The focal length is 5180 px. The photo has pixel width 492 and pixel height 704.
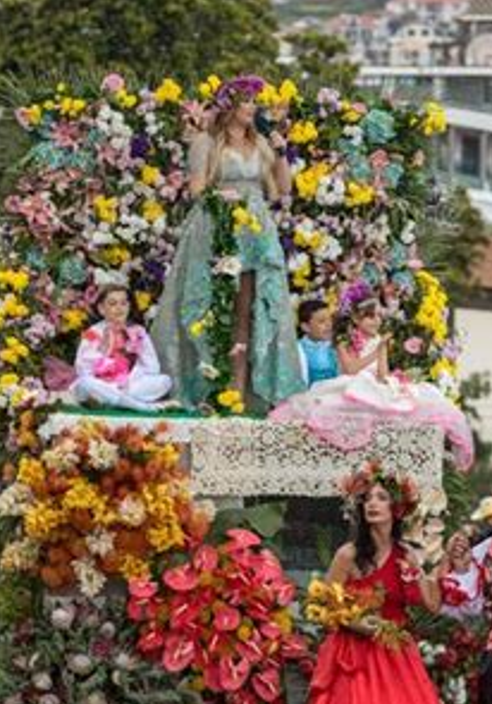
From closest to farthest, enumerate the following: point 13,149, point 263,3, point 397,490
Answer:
point 397,490 → point 13,149 → point 263,3

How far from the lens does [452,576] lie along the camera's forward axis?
871 inches

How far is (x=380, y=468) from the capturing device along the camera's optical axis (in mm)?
22085

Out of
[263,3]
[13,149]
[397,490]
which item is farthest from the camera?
[263,3]

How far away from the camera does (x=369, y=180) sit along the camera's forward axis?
2583 centimetres

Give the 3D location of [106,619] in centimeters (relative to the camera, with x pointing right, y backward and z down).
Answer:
(-64, -2386, 123)

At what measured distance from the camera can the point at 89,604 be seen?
23862 millimetres

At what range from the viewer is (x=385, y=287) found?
83.9 ft

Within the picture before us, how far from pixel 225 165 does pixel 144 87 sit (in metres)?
0.91

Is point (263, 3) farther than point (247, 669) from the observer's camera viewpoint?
Yes

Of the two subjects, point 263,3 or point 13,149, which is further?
point 263,3

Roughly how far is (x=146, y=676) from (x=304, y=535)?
1.25 meters

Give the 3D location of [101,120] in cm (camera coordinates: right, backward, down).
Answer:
(-72, -2570, -115)

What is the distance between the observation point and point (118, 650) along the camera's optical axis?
23.7m

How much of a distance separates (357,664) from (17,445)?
339cm

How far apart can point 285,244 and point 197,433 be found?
190 cm

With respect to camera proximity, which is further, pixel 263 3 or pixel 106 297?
pixel 263 3

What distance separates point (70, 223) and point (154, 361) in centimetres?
110

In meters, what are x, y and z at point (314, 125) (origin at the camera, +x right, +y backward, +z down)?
(0.34, -25.90, -1.13)

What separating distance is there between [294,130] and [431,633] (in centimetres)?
335

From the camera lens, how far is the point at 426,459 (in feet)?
79.7

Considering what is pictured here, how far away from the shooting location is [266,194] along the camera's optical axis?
25269mm

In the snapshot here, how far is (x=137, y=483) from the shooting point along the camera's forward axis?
2377 cm
